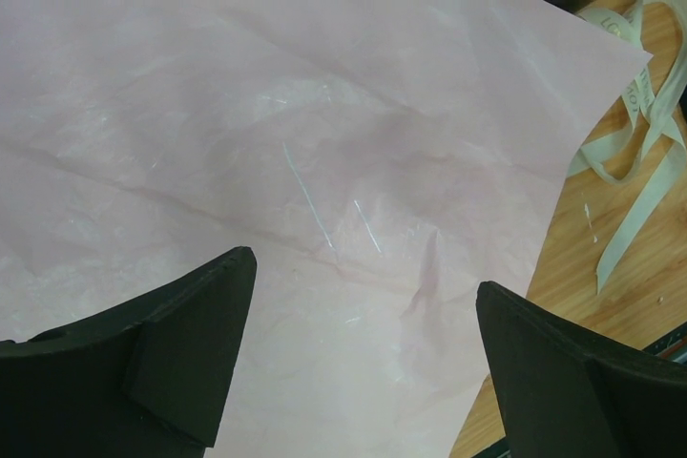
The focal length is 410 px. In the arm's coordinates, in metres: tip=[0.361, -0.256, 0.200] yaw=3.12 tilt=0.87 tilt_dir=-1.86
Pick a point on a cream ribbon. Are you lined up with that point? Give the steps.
Cream ribbon: at (655, 105)
Going straight down, the gripper lands at: (292, 244)
Offset right in the picture: about 0.367 m
Offset up in the picture: about 0.142 m
Picture right, in the arm's axes = (cos(yaw), sin(yaw)) = (cos(3.12), sin(3.12)) = (-1.000, 0.022)
Picture up, in the arm's axes = (-sin(yaw), cos(yaw)) = (-0.022, -1.000)
Move = offset right * picture right + offset up * picture up = 0.367 * (-1.000, 0.022) + 0.142 * (-0.022, -1.000) = (-0.370, -0.134) m
New position = tip + move = (0.361, -0.256) + (-0.370, -0.134) = (-0.009, -0.390) m
Length of the move = sqrt((-0.370)^2 + (-0.134)^2) = 0.394 m
Lined up (within 0.02 m)? 0.394 >= 0.02, so no
